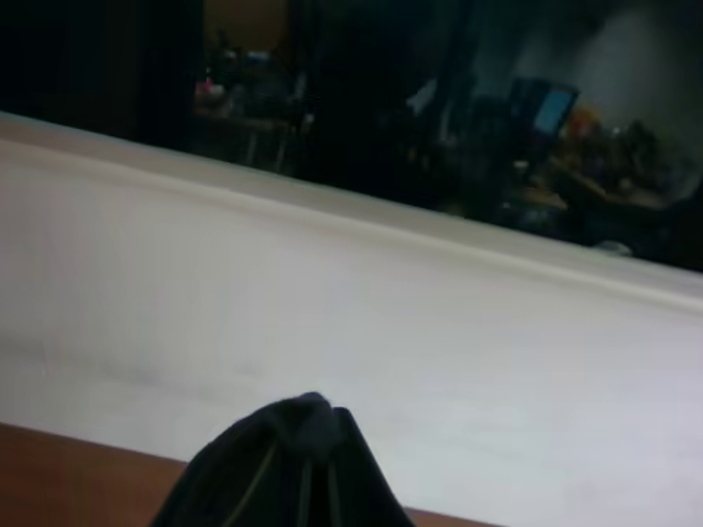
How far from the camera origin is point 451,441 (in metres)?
0.578

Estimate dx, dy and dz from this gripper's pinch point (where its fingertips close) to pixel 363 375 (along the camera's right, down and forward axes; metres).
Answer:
(0.020, 0.092, 0.443)

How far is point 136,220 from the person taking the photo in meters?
0.459

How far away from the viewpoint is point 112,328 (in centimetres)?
51.5

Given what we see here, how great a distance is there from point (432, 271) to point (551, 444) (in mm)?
277

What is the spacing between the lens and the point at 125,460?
0.580 m

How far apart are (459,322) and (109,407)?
430mm

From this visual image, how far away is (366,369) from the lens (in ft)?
1.750

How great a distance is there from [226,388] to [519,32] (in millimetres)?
487

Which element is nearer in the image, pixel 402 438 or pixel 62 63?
pixel 62 63

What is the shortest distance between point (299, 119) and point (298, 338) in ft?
0.766

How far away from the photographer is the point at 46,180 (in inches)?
17.41

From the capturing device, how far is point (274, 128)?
1.627 feet

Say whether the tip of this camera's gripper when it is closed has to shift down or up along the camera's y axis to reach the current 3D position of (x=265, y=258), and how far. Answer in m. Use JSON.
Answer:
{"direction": "up", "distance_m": 0.039}

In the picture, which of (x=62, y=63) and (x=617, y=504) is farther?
(x=617, y=504)

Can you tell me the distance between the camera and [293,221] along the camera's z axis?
459mm

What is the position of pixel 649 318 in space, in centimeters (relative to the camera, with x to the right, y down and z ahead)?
(30.4, 5.6, 50.0)

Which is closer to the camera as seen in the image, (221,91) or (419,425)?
(221,91)

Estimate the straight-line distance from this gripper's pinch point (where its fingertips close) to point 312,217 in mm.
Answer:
373

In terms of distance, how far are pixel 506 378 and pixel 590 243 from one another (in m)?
0.179

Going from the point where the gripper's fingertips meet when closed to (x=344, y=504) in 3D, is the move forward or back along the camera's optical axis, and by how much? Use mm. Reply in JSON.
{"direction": "back", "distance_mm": 35}

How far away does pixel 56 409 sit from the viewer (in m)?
0.568

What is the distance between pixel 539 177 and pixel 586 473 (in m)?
0.371

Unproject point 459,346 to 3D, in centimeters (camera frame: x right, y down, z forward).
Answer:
(11.5, 8.9, 51.9)

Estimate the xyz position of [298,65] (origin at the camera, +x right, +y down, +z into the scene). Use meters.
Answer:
(-0.054, -0.198, 0.472)
